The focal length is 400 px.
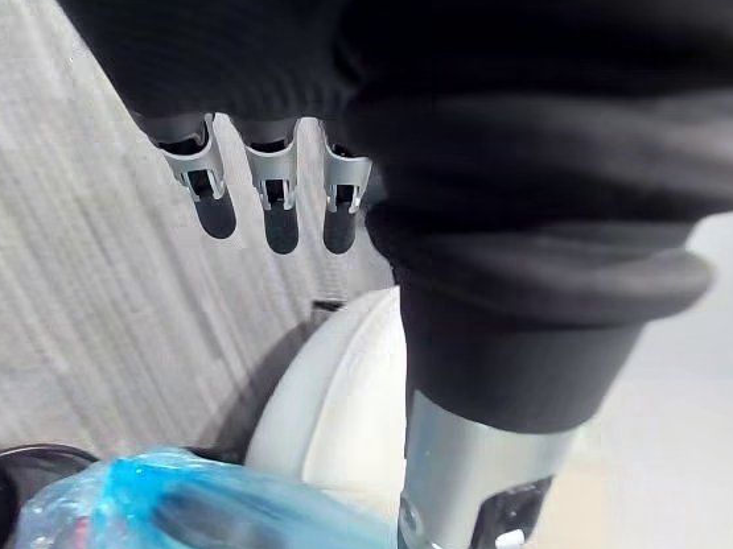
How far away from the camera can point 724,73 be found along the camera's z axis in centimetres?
4.9

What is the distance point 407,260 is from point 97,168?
0.767 metres

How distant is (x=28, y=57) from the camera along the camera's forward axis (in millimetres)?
596

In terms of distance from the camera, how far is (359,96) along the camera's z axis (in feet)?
0.204

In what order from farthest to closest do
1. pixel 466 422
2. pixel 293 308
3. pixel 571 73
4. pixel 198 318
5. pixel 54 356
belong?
pixel 293 308 → pixel 198 318 → pixel 54 356 → pixel 466 422 → pixel 571 73

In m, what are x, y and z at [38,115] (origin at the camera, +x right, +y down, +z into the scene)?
(-0.484, -0.234, 0.600)

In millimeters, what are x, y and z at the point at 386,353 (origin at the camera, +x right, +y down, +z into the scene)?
(36, 144, 720)

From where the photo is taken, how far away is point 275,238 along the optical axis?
188mm

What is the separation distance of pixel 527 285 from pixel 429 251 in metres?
0.016

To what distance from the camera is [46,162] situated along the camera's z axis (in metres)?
0.603

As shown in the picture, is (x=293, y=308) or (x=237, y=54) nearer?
(x=237, y=54)

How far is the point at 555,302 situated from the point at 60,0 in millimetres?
85

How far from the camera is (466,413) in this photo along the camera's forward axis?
0.075 metres

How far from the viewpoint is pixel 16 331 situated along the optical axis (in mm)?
540

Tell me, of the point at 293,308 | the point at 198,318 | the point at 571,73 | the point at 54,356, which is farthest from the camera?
the point at 293,308

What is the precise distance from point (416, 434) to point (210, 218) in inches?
4.46

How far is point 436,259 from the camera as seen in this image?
6.7 cm

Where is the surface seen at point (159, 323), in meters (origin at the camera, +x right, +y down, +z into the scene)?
(-0.382, 0.092, 0.728)

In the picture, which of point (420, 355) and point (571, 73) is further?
point (420, 355)

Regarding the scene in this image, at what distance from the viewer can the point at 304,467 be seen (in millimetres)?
591

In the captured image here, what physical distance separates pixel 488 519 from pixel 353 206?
0.107 meters

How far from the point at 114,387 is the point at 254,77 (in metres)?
0.734

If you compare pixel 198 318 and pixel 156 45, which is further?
pixel 198 318
